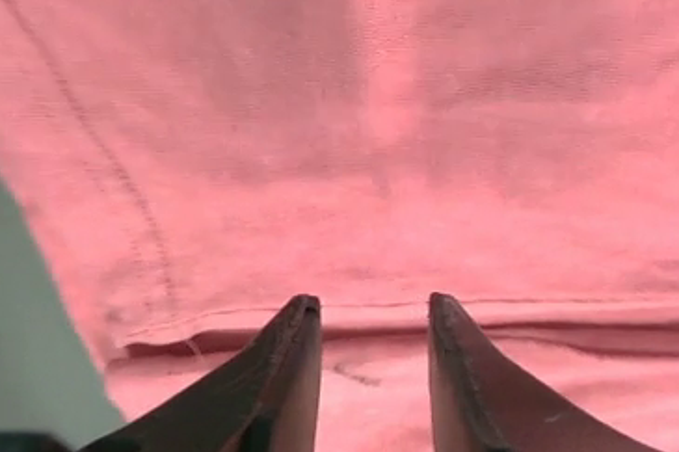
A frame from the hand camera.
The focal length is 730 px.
The forward offset of the pink cloth at (603, 79) from the gripper's fingertips along the approach axis is 38 millimetres.
In the left-right direction, the pink cloth at (603, 79) is displaced from the claw by 48 millimetres to the right.
